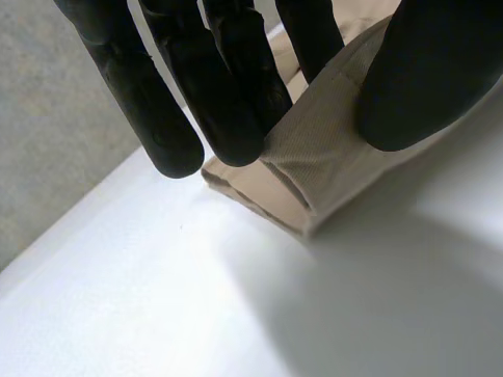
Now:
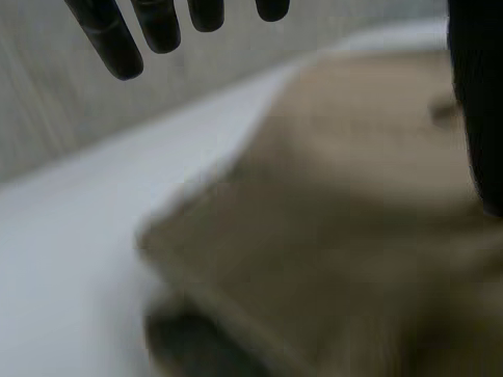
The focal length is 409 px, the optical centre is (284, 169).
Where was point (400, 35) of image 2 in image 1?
out of view
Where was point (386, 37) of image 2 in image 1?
out of view
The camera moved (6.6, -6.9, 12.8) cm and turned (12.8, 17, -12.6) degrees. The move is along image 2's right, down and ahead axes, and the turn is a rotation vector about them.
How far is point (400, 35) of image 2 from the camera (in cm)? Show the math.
In image 1: out of view, so can't triangulate
Depth ≈ 80.8 cm
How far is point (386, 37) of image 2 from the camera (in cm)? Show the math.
In image 1: out of view, so can't triangulate
Depth ≈ 80.0 cm
